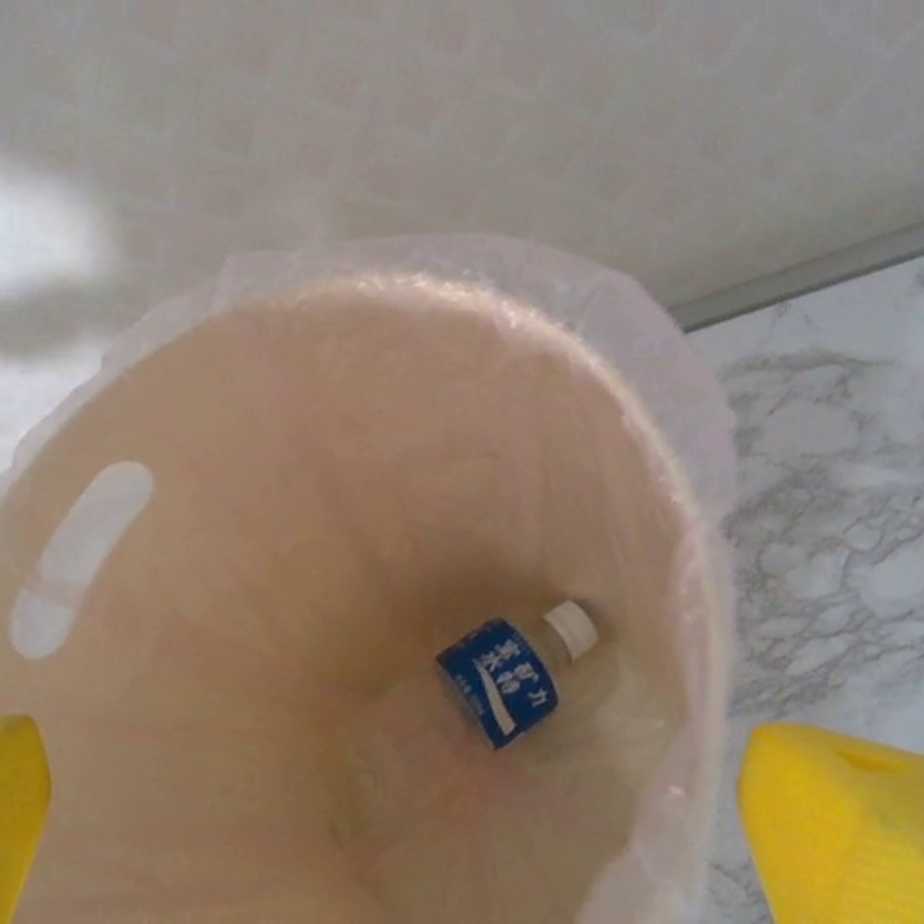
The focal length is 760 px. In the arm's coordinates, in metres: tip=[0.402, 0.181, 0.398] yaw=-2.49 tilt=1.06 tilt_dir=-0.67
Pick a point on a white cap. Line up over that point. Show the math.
White cap: pixel (570, 620)
Spot straight below the gripper: (694, 913)
Gap right in the image ≈ -0.036 m
Gap up in the image ≈ 0.146 m
Image right, in the arm's axes = (cos(yaw), sin(yaw)) = (cos(-2.49), sin(-2.49)) = (-0.795, -0.606)
Image up, in the arm's axes = (-sin(yaw), cos(yaw)) = (0.606, -0.795)
Move = gap right × image right + gap up × image up = -0.036 × (-0.795, -0.606) + 0.146 × (0.606, -0.795) = (0.117, -0.094) m
Goal = tip + move = (0.402, 0.181) + (0.117, -0.094) = (0.519, 0.087) m
Length of the move = √(0.117² + (-0.094)²) = 0.150 m
Lined up before the move (within 0.02 m)? 0.150 ≥ 0.02, so no
